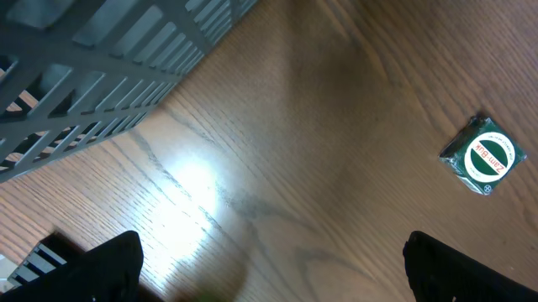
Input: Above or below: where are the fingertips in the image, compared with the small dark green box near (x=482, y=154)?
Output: below
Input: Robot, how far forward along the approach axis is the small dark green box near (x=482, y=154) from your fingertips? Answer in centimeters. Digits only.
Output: 19.6
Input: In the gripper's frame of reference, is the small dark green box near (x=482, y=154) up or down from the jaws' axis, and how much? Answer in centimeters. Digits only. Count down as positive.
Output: 6.2
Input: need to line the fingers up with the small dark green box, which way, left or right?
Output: right
